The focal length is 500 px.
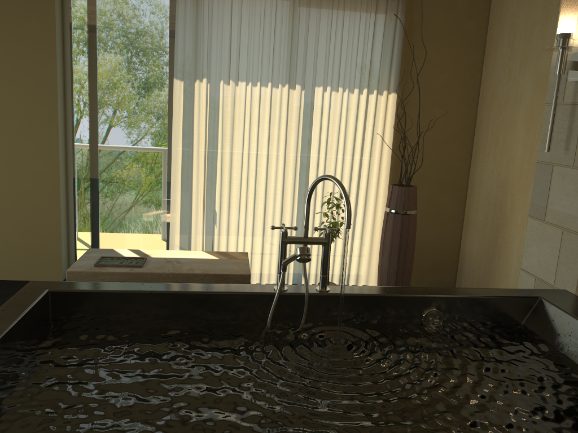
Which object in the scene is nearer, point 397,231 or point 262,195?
point 397,231

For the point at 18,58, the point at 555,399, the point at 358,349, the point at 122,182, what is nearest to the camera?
the point at 555,399

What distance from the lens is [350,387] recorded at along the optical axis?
1.46 metres

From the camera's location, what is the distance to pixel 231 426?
1.24 metres

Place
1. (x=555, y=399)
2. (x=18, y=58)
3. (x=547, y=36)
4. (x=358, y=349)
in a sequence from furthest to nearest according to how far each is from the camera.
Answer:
(x=18, y=58) > (x=547, y=36) > (x=358, y=349) > (x=555, y=399)

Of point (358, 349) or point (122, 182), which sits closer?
point (358, 349)

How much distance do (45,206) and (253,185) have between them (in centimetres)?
160

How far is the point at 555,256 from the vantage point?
8.44ft

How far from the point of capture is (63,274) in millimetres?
3996

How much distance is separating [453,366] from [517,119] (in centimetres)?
247

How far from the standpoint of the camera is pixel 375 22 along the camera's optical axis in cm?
384

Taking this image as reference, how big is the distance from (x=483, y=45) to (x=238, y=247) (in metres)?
2.55

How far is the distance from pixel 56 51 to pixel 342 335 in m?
3.10

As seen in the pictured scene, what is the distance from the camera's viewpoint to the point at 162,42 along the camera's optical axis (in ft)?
12.8

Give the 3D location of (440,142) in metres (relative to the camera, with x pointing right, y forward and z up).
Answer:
(1.25, 4.12, 0.55)

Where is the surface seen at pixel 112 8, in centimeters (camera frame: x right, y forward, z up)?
(-134, 380, 153)

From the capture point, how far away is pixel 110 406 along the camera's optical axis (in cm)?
129

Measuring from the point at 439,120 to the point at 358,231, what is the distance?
3.68 feet

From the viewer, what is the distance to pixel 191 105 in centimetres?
381

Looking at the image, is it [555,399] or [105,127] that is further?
[105,127]

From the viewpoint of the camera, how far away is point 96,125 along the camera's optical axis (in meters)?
3.95

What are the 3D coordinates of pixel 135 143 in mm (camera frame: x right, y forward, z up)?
(-1233, 4012, 525)

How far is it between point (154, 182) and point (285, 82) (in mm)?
1336
